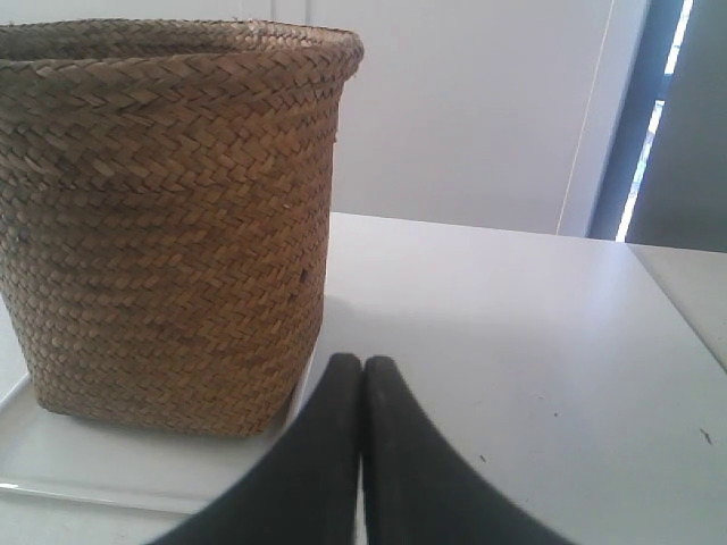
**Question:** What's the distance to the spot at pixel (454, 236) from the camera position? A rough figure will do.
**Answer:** 0.70 meters

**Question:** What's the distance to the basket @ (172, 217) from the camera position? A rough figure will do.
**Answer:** 0.27 meters

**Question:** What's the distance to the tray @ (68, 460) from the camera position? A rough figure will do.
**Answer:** 0.35 meters

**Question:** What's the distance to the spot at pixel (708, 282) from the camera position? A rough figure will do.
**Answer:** 0.61 meters

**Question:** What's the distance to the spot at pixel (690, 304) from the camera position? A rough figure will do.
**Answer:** 0.56 meters

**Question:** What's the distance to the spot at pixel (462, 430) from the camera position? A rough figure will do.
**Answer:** 0.38 meters

